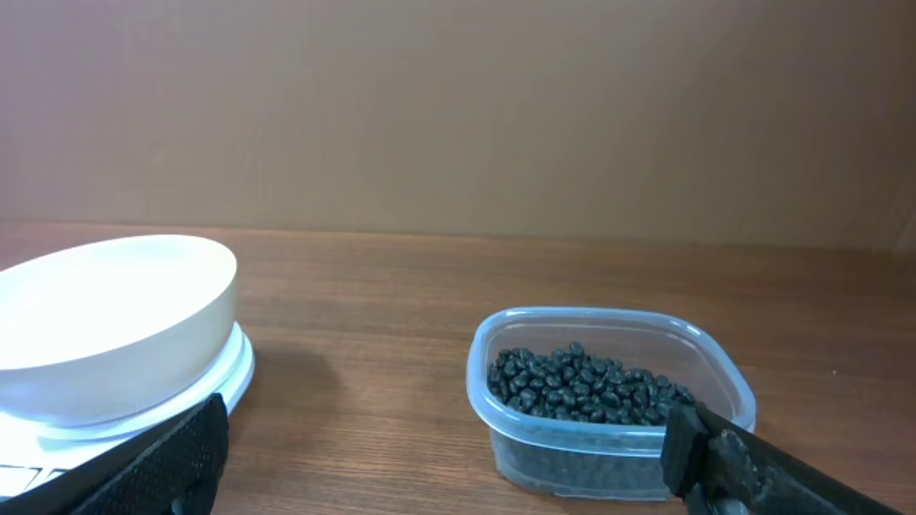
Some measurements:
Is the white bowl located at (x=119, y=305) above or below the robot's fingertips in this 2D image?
above
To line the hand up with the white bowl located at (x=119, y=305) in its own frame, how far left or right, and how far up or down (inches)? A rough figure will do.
10 in to the left, 5 in down
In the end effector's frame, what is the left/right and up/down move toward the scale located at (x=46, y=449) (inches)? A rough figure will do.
10 in to the left, 6 in down
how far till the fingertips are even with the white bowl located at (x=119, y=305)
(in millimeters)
242 mm
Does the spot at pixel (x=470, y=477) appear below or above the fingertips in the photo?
below
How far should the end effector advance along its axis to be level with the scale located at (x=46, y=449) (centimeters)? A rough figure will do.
13 cm
